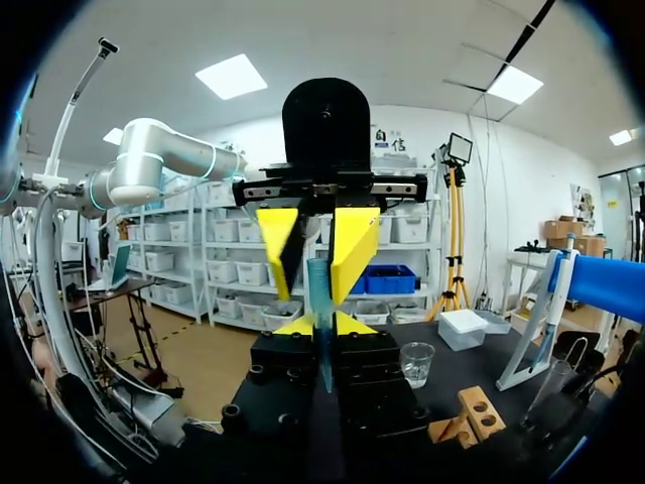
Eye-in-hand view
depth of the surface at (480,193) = 2.06 meters
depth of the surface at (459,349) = 0.41 meters
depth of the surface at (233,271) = 2.06 meters
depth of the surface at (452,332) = 0.44 meters
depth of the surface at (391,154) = 2.21 meters
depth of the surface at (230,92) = 1.78 meters
